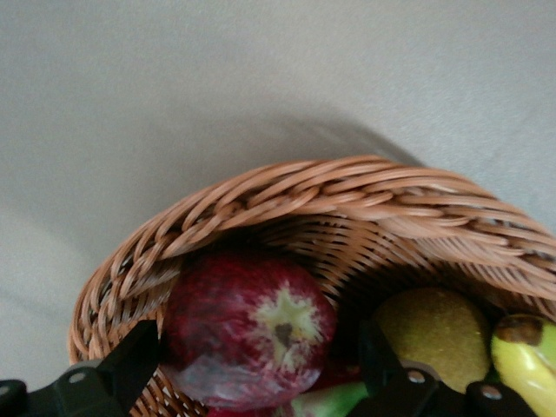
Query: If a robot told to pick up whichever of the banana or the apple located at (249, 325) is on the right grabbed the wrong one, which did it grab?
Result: the apple
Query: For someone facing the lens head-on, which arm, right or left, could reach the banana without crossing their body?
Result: left
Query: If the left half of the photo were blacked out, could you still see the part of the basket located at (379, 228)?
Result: yes
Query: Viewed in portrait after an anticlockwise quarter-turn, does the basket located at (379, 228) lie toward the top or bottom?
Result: top
